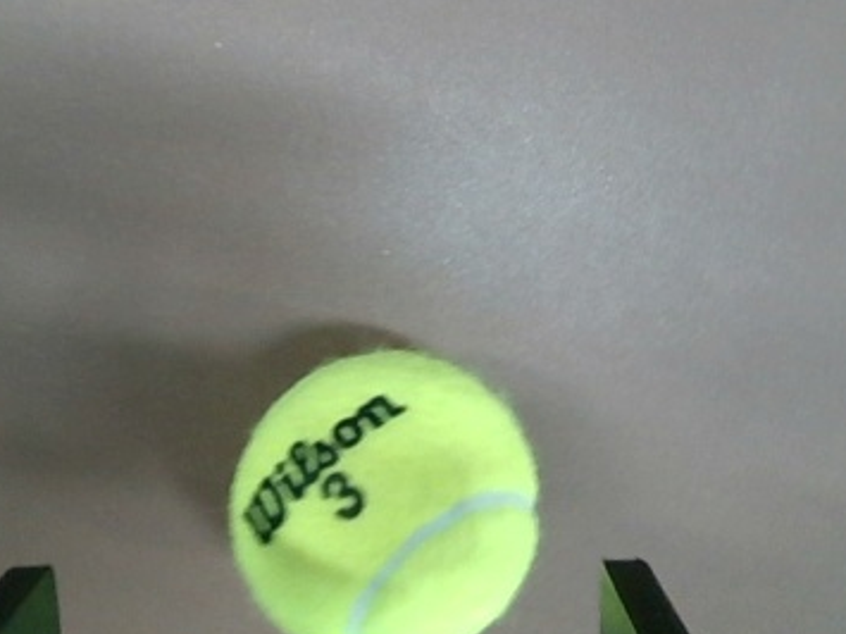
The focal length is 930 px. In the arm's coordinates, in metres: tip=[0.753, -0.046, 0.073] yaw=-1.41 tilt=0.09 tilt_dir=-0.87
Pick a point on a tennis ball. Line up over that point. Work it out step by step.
Tennis ball: pixel (382, 525)
Going straight down, the gripper lands at: (328, 542)
Offset right in the picture ≈ 0.011 m
Offset up in the picture ≈ 0.003 m
Picture right, in the arm's axes = (cos(yaw), sin(yaw)) = (cos(-1.41), sin(-1.41)) = (0.160, -0.987)
Picture up, in the arm's axes = (-sin(yaw), cos(yaw)) = (0.987, 0.160)
Move = offset right · picture right + offset up · picture up = 0.011 · (0.160, -0.987) + 0.003 · (0.987, 0.160) = (0.005, -0.010) m
New position = tip + move = (0.753, -0.046) + (0.005, -0.010) = (0.758, -0.056) m
Length of the move = √(0.005² + (-0.010)²) = 0.011 m
Lined up already (within 0.02 m)? 0.011 < 0.02, so yes
